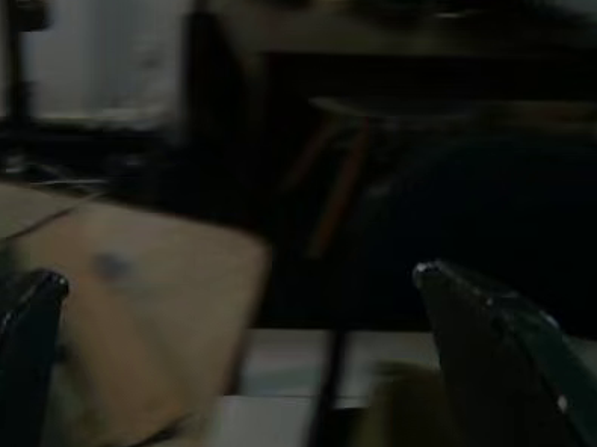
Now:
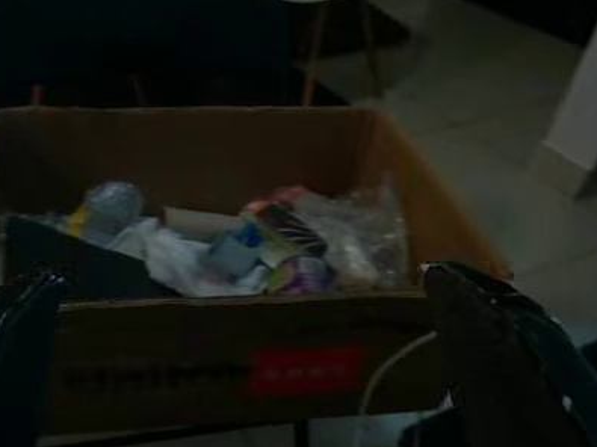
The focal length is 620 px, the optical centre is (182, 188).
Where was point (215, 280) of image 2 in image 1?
out of view
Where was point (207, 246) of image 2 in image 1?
out of view
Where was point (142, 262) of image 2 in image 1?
out of view
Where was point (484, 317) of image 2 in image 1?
on the gripper
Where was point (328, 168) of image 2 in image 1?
out of view
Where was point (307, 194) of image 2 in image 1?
out of view
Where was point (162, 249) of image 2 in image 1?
out of view
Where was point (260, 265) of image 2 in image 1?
out of view
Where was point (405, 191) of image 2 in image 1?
out of view
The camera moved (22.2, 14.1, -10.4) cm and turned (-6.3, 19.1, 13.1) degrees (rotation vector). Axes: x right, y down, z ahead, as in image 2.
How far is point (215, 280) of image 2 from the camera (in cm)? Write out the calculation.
In image 1: out of view, so can't triangulate
Depth: about 60.9 cm
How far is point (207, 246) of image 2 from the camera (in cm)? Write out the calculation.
In image 1: out of view, so can't triangulate
Depth: about 64.1 cm
